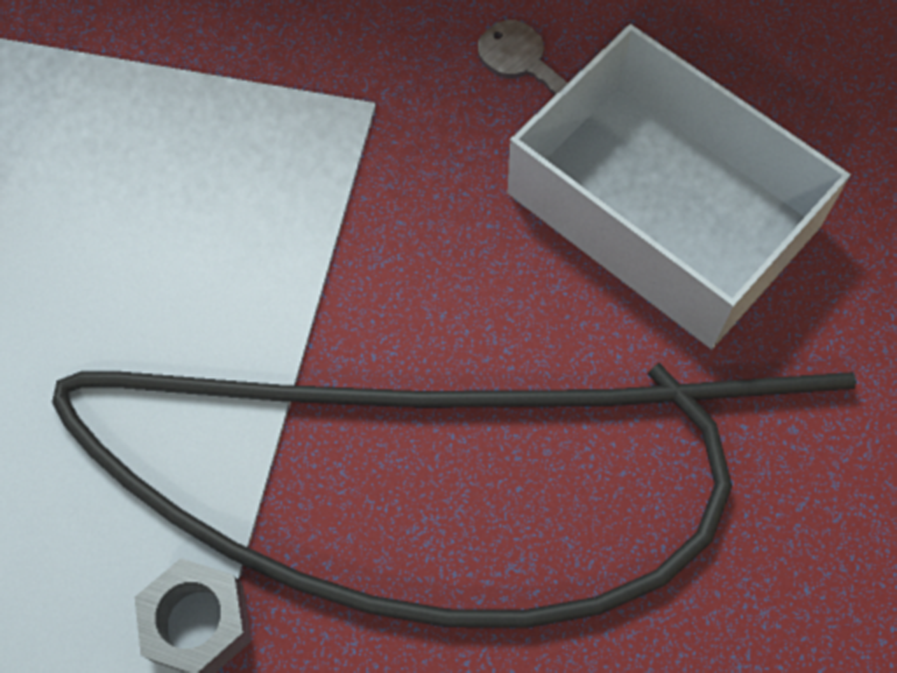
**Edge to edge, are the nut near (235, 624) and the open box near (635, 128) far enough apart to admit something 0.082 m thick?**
yes

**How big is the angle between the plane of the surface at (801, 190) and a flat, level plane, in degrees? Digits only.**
90

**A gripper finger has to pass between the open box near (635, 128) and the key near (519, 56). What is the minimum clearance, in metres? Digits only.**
0.005

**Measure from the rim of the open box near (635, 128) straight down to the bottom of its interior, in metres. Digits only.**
0.035

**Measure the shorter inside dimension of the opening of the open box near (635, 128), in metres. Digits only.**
0.064

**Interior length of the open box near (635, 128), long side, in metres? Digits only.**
0.095

